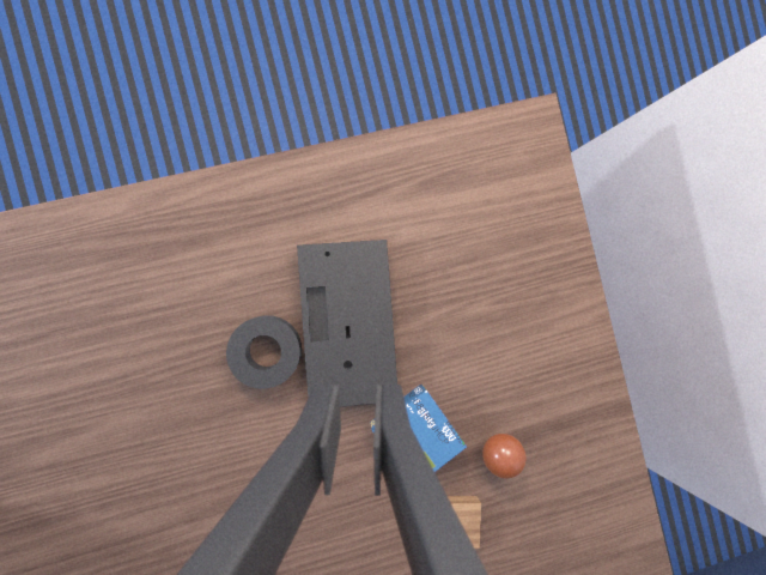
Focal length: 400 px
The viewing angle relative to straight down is 6°.
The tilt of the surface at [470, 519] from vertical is 90°.
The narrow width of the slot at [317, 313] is 1.7 cm.
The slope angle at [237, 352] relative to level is 0°.
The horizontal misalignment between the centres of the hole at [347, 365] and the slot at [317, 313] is 5.4 cm.
